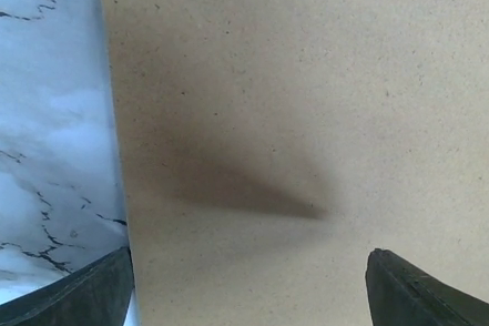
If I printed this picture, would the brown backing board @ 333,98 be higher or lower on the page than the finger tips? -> higher
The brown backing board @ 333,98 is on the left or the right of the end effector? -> right
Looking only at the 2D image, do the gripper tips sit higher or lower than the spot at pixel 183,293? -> higher
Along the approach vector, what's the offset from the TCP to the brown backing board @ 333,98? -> 36 mm
